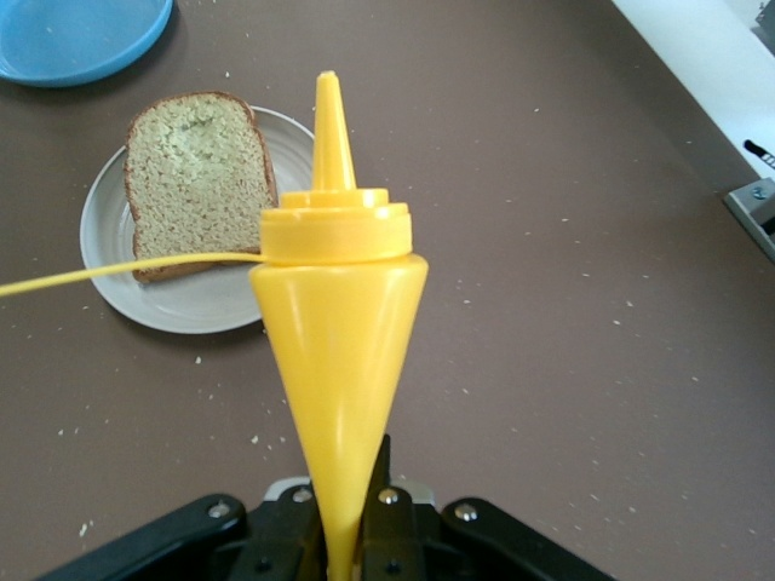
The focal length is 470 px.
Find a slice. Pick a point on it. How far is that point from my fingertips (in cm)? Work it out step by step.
Where the fingertips would meet: pixel (359, 463), depth ≈ 16.4 cm
Slice: pixel (197, 166), depth ≈ 35.8 cm
Forward = object depth - fingertip depth = 35.8 - 16.4 = 19.4 cm
Right of the fingertips ≈ -13.7 cm
Down from the fingertips ≈ -15.7 cm
Straight-line distance = √(forward² + right² + down²) = √(19.4² + (-13.7)² + (-15.7)²) = 28.5 cm
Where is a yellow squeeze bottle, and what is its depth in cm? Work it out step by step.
Position in the image: (337, 287)
Edges: (262, 309), (406, 345)
Span in the image = √((406 - 262)² + (345 - 309)²) = 148 px
Real span ≈ 3.5 cm
Distance from the camera = focal length · real span / span in the image = 470 · 3.5 / 148 = 11.1 cm
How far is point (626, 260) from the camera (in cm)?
36.0
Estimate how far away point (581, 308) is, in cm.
34.7
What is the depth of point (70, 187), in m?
0.390
